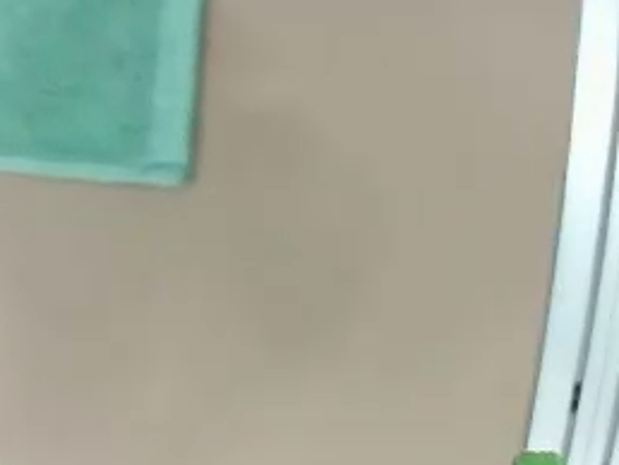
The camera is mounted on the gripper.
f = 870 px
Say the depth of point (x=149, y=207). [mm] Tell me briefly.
I'd estimate 416 mm.
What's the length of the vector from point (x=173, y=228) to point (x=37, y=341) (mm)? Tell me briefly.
Looks like 101 mm.
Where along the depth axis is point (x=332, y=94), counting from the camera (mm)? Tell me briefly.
Looks like 392 mm.
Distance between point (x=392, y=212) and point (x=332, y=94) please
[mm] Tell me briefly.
approx 60 mm
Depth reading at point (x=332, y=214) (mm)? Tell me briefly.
Roughly 405 mm.
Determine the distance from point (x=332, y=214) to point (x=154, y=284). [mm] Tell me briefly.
Estimated: 95 mm.
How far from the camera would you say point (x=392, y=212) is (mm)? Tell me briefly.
About 401 mm from the camera.
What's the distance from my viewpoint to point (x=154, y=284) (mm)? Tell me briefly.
About 424 mm.
